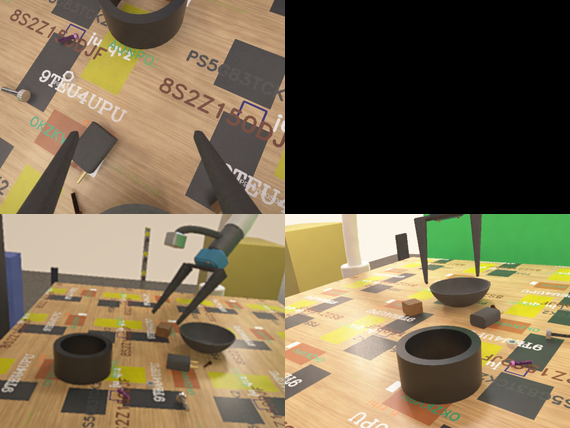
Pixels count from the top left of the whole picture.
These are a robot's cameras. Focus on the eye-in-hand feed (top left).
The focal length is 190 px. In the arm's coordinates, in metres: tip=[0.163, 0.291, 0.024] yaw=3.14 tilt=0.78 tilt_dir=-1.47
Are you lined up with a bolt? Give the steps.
Bolt: at (75, 206)
Going straight down, the gripper lands at: (142, 139)
Gap right in the image ≈ -0.067 m
Gap up in the image ≈ -0.064 m
Image right, in the arm's axes = (cos(yaw), sin(yaw)) = (cos(3.14), sin(3.14)) = (-1.000, 0.002)
Image up, in the arm's axes = (-sin(yaw), cos(yaw)) = (-0.002, -1.000)
Move = gap right * image right + gap up * image up = -0.067 * (-1.000, 0.002) + (-0.064) * (-0.002, -1.000) = (0.067, 0.064) m
Goal = tip + move = (0.163, 0.291) + (0.067, 0.064) = (0.230, 0.355) m
Length of the move = sqrt(0.067^2 + 0.064^2) = 0.093 m
Lined up (within 0.02 m)? 0.093 >= 0.02, so no
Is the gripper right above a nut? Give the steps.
Nut: at (67, 75)
Going straight down, the gripper lands at: (142, 139)
Gap right in the image ≈ -0.088 m
Gap up in the image ≈ 0.077 m
Image right, in the arm's axes = (cos(yaw), sin(yaw)) = (cos(3.14), sin(3.14)) = (-1.000, 0.002)
Image up, in the arm's axes = (-sin(yaw), cos(yaw)) = (-0.002, -1.000)
Move = gap right * image right + gap up * image up = -0.088 * (-1.000, 0.002) + 0.077 * (-0.002, -1.000) = (0.088, -0.077) m
Goal = tip + move = (0.163, 0.291) + (0.088, -0.077) = (0.251, 0.214) m
Length of the move = sqrt(0.088^2 + (-0.077)^2) = 0.117 m
Lined up (within 0.02 m)? 0.117 >= 0.02, so no
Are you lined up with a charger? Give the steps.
Charger: at (92, 148)
Going straight down, the gripper lands at: (142, 139)
Gap right in the image ≈ -0.047 m
Gap up in the image ≈ -0.009 m
Image right, in the arm's axes = (cos(yaw), sin(yaw)) = (cos(3.14), sin(3.14)) = (-1.000, 0.002)
Image up, in the arm's axes = (-sin(yaw), cos(yaw)) = (-0.002, -1.000)
Move = gap right * image right + gap up * image up = -0.047 * (-1.000, 0.002) + (-0.009) * (-0.002, -1.000) = (0.047, 0.009) m
Goal = tip + move = (0.163, 0.291) + (0.047, 0.009) = (0.210, 0.300) m
Length of the move = sqrt(0.047^2 + 0.009^2) = 0.048 m
Lined up (within 0.02 m)? 0.048 >= 0.02, so no
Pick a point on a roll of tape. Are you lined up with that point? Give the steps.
Roll of tape: at (143, 25)
Going straight down, the gripper lands at: (142, 139)
Gap right in the image ≈ 0.006 m
Gap up in the image ≈ 0.106 m
Image right, in the arm's axes = (cos(yaw), sin(yaw)) = (cos(3.14), sin(3.14)) = (-1.000, 0.002)
Image up, in the arm's axes = (-sin(yaw), cos(yaw)) = (-0.002, -1.000)
Move = gap right * image right + gap up * image up = 0.006 * (-1.000, 0.002) + 0.106 * (-0.002, -1.000) = (-0.006, -0.106) m
Goal = tip + move = (0.163, 0.291) + (-0.006, -0.106) = (0.157, 0.185) m
Length of the move = sqrt((-0.006)^2 + (-0.106)^2) = 0.106 m
Lined up (within 0.02 m)? 0.106 >= 0.02, so no
